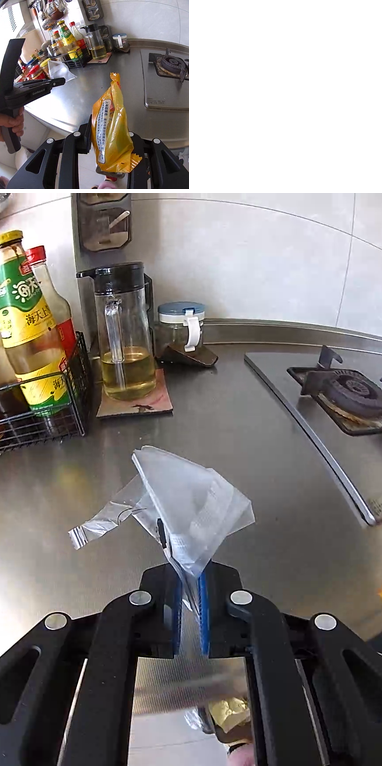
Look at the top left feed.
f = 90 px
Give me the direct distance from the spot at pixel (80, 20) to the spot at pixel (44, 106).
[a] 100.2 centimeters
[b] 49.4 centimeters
b

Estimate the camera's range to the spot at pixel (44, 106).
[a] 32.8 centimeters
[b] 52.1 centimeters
a

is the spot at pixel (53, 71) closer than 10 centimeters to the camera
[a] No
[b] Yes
a

